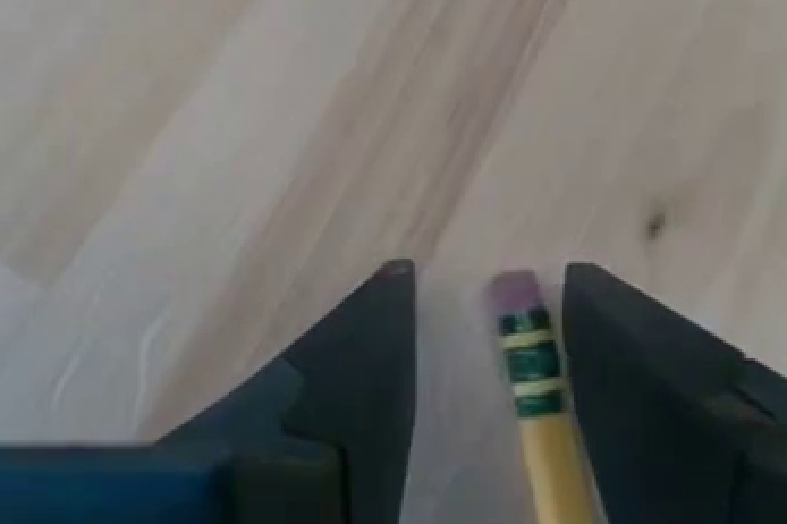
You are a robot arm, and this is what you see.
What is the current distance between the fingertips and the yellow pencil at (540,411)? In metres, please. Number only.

0.016

